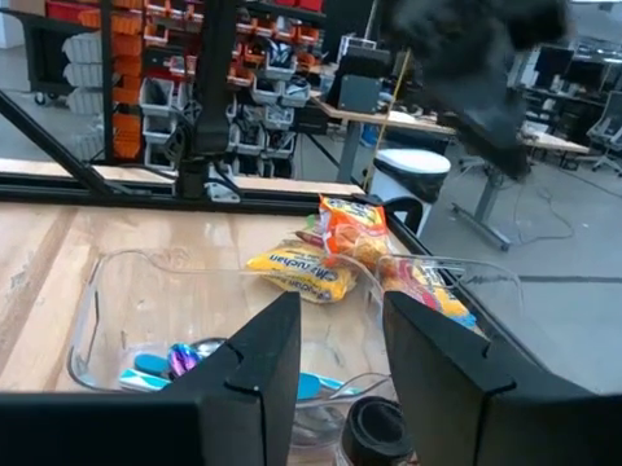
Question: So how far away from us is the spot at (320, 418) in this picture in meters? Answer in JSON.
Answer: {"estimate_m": 0.30}

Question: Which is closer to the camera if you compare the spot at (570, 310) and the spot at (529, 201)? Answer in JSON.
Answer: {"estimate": "spot at (570, 310)"}

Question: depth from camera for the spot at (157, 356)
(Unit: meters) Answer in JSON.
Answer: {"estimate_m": 0.39}

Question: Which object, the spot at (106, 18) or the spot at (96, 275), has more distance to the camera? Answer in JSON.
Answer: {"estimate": "spot at (106, 18)"}

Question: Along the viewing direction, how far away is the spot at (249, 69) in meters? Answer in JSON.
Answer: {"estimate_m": 2.07}

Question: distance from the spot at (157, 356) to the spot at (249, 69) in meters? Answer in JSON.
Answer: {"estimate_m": 1.92}

